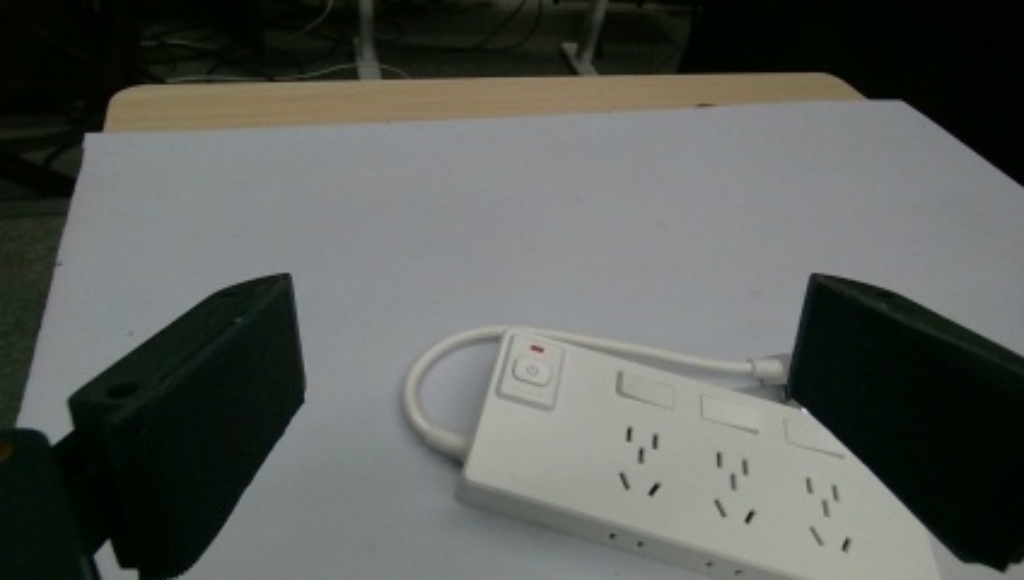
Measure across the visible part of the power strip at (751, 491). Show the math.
Physical span ≈ 21.2 cm
Opposite edges: (482, 412), (927, 543)
Span in pixels = √((927 − 482)² + (543 − 412)²) = 464 px
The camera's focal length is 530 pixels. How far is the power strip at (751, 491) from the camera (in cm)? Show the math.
Distance = focal length × physical span / span in pixels = 530 × 21.2 / 464 = 24.2 cm
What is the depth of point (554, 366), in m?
0.266
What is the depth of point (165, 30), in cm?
169.9
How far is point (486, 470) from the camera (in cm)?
22.8
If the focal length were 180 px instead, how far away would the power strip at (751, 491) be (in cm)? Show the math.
Distance = focal length × physical span / span in pixels = 180 × 21.2 / 464 = 8.2 cm
